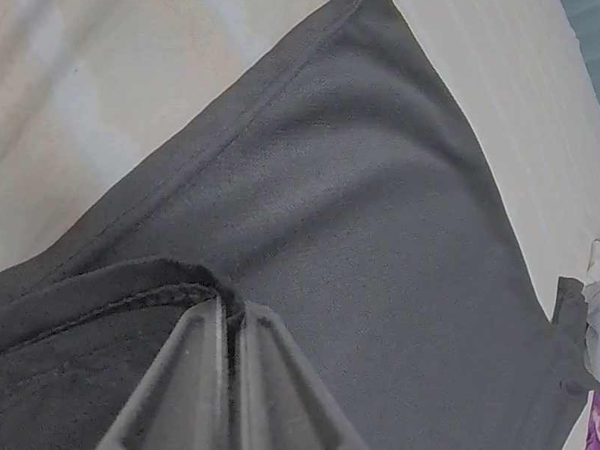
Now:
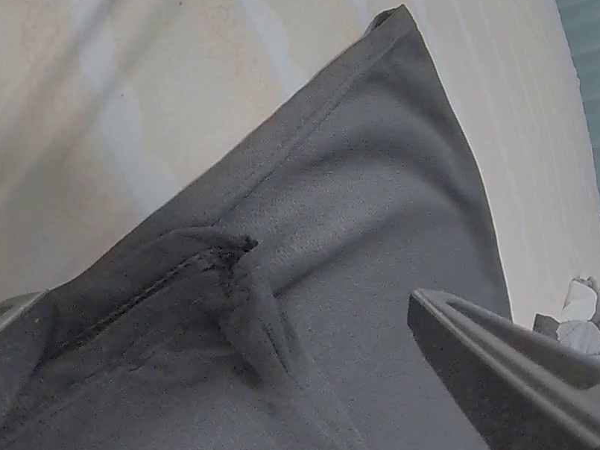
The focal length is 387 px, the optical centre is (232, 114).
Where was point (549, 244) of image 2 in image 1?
[564, 204]
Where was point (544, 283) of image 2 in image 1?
[563, 245]
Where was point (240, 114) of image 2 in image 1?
[200, 82]
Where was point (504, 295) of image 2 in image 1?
[519, 258]
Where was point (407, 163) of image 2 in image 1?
[389, 123]
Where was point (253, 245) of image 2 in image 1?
[222, 209]
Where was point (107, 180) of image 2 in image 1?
[66, 152]
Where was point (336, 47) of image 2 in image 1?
[299, 13]
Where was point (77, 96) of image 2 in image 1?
[30, 74]
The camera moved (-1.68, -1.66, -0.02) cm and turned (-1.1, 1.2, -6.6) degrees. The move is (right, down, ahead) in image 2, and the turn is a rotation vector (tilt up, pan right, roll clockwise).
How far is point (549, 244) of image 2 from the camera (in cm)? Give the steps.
Same point in image 1: (564, 204)
Lens distortion: too large to triangulate
Depth by eye: about 42.1 cm
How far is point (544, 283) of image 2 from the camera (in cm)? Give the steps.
Same point in image 1: (563, 245)
Lens distortion: too large to triangulate
Depth by eye: about 39.2 cm
